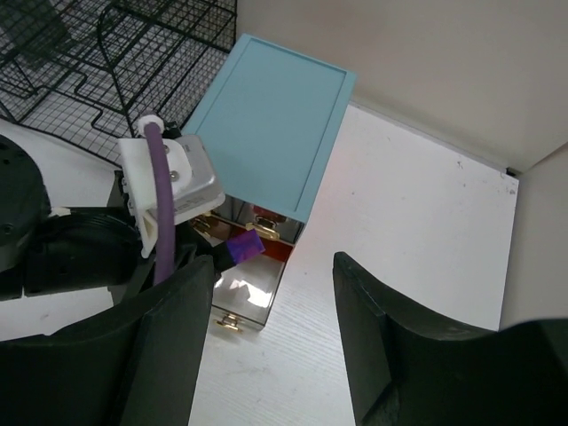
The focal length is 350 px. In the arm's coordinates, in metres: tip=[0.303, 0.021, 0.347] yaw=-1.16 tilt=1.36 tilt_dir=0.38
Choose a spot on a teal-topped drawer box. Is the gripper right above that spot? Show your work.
Teal-topped drawer box: pixel (267, 119)
Spot straight below the gripper: (242, 352)
Gap right in the image ~ 0.010 m
Gap up in the image ~ 0.237 m
Image right, in the arm's axes = (cos(yaw), sin(yaw)) = (cos(-1.16), sin(-1.16)) = (0.399, -0.917)
Image up, in the arm's axes = (-sin(yaw), cos(yaw)) = (0.917, 0.399)
Move = gap right * image right + gap up * image up = 0.010 * (0.399, -0.917) + 0.237 * (0.917, 0.399) = (0.221, 0.085) m
Target = tip + move = (0.303, 0.021) + (0.221, 0.085) = (0.524, 0.106) m
Distance to move = sqrt(0.221**2 + 0.085**2) = 0.237 m
Lined up (within 0.02 m)? 0.237 >= 0.02, so no
